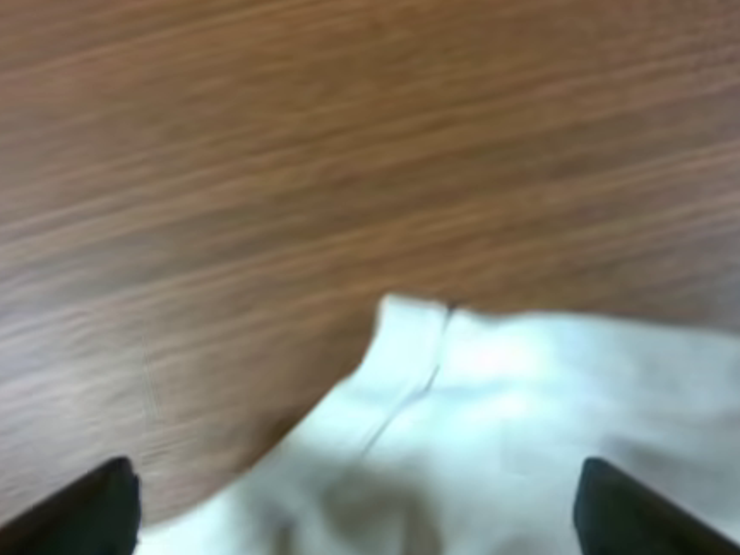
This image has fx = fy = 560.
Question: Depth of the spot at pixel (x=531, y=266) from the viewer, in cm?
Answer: approximately 13.5 cm

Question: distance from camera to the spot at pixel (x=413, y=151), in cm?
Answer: approximately 14.0 cm

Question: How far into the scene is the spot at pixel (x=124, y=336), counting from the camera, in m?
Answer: approximately 0.135 m

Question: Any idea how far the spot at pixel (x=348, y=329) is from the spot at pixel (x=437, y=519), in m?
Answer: approximately 0.048 m

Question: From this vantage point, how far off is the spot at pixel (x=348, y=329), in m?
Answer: approximately 0.134 m

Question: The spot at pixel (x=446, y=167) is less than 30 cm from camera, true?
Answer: yes

